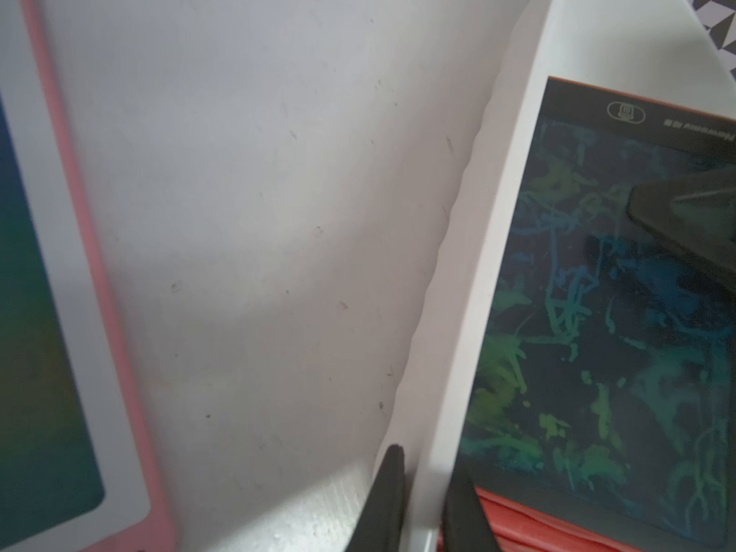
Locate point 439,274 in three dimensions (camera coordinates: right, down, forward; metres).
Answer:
(0.032, 0.000, 0.130)

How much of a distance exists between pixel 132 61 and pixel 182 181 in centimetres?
4.4

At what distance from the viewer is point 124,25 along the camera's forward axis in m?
0.13

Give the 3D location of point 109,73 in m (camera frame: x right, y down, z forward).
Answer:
(-0.088, -0.065, 0.122)

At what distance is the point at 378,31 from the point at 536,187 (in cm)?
11.0

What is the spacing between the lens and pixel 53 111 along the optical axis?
0.11m

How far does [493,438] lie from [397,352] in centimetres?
5.1

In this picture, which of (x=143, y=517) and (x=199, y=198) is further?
(x=199, y=198)

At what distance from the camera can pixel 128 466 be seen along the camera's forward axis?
97 mm

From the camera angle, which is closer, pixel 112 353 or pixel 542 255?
pixel 112 353

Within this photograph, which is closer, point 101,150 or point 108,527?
point 108,527

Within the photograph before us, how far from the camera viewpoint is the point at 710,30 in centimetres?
33.1

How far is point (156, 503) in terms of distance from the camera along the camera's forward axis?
98 millimetres

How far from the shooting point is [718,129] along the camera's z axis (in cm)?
12.9

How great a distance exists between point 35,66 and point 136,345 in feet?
0.29

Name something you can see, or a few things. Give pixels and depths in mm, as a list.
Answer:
- screen (624, 304): 114 mm

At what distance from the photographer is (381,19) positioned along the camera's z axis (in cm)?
16.7

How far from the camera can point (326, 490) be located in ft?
0.39
